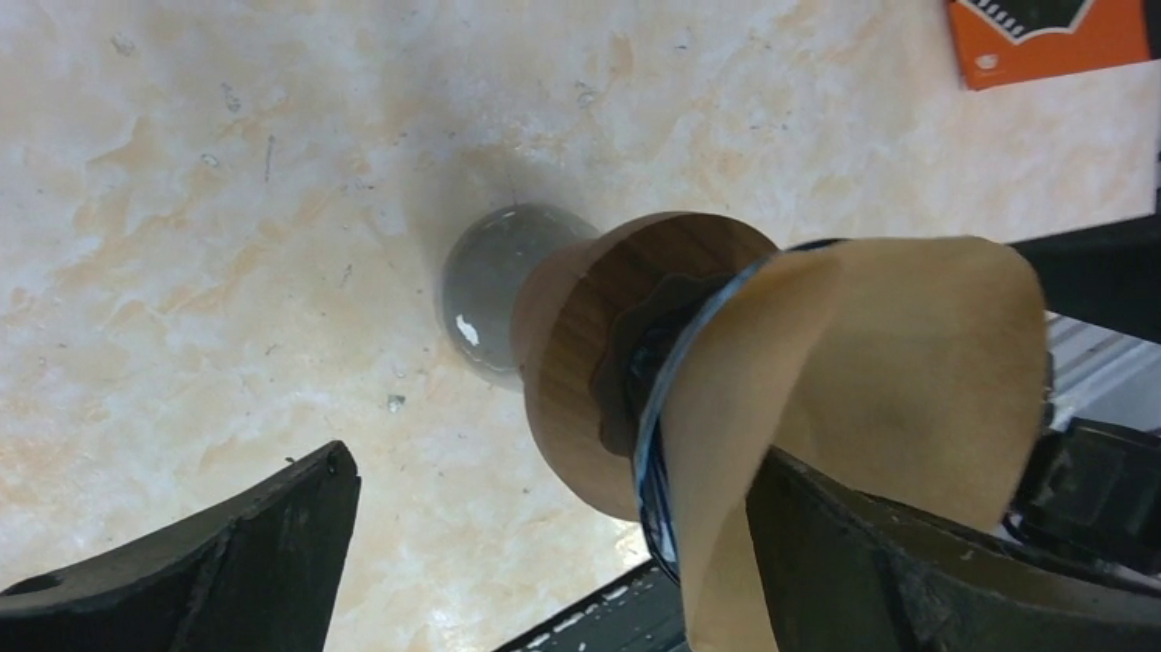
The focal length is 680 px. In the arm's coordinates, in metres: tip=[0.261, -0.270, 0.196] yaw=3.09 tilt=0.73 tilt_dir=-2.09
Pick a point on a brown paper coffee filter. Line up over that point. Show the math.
Brown paper coffee filter: pixel (866, 361)
Where the gripper would land: (402, 330)
Offset right in the image ≈ 0.081 m
Offset up in the image ≈ 0.018 m, ignoring height (the point only appears below the landing spot because of the viewpoint)
Image right, in the arm's axes = (cos(yaw), sin(yaw)) = (cos(3.09), sin(3.09)) = (-0.999, 0.052)
Image up, in the arm's axes = (-sin(yaw), cos(yaw)) = (-0.052, -0.999)
Move = offset right × image right + offset up × image up = 0.081 × (-0.999, 0.052) + 0.018 × (-0.052, -0.999) = (-0.082, -0.014) m
New position = tip + move = (0.261, -0.270) + (-0.082, -0.014) = (0.179, -0.284) m
Distance to move = √((-0.082)² + (-0.014)²) = 0.083 m
Lined up to begin with (within 0.02 m)? 0.083 ≥ 0.02, so no
